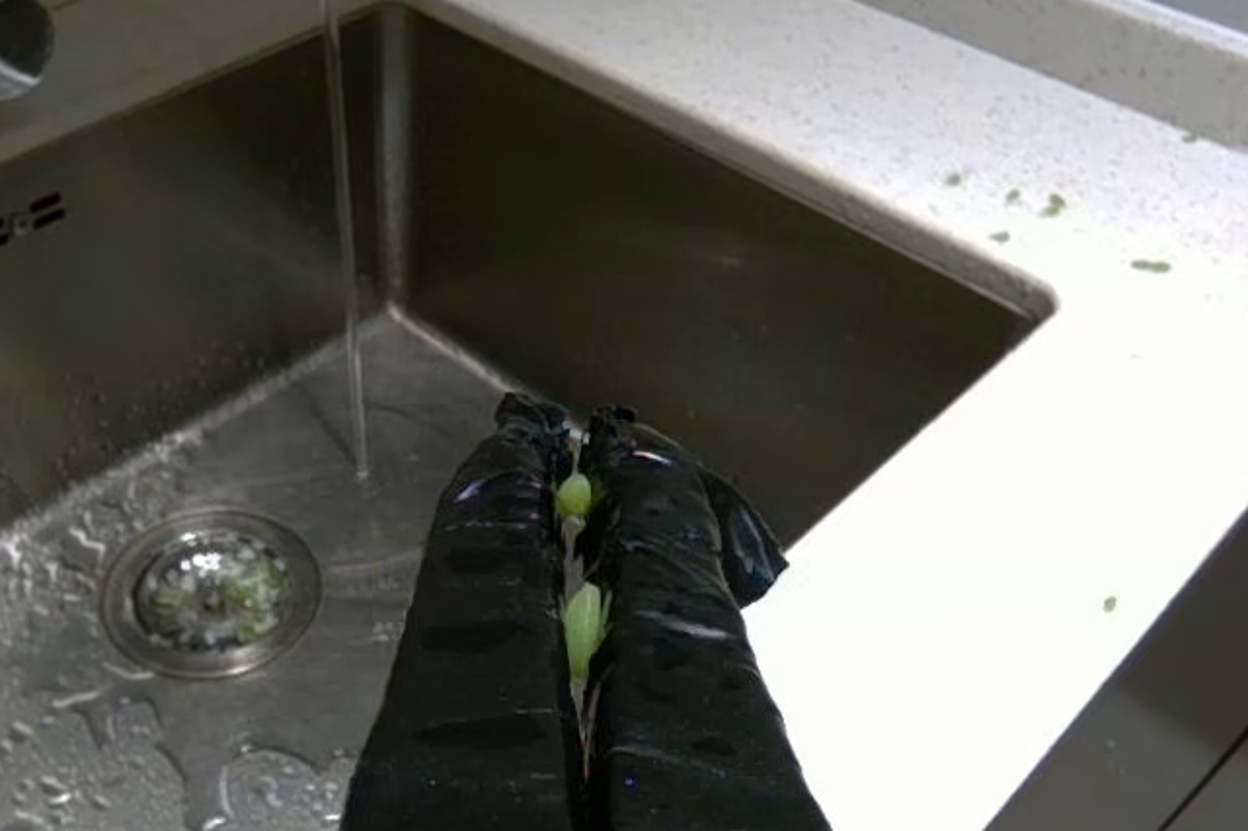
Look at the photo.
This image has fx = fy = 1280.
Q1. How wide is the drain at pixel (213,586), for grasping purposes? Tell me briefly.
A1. Maybe 0.12 metres.

